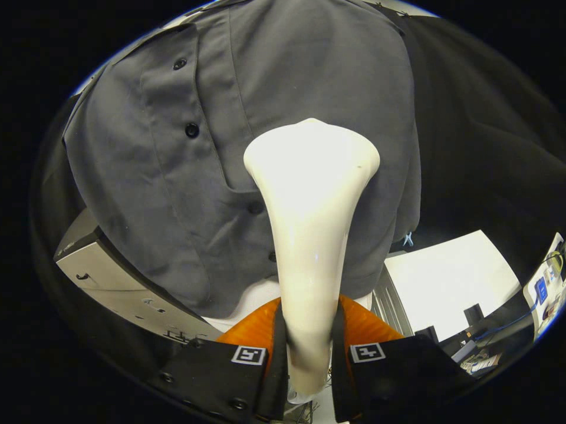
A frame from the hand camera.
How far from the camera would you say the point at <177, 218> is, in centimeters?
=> 20.5 cm
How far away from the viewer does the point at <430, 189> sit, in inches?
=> 33.5 in
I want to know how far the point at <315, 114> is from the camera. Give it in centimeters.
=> 15.3 cm
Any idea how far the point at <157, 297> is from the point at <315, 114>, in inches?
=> 17.4 in
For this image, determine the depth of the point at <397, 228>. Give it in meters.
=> 0.266 m
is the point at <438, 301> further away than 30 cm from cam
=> yep
